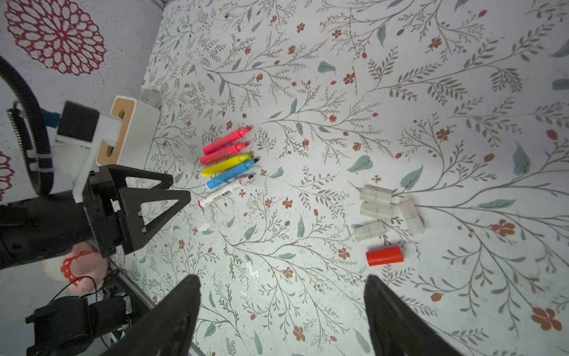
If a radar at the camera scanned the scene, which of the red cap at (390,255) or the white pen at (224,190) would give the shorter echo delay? the red cap
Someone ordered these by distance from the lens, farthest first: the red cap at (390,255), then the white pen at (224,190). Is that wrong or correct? wrong
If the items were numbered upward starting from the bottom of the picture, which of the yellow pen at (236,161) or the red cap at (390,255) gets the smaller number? the red cap
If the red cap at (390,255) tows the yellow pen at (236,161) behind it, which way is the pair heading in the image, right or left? right
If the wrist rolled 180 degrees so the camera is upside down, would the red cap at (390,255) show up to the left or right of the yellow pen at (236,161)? left
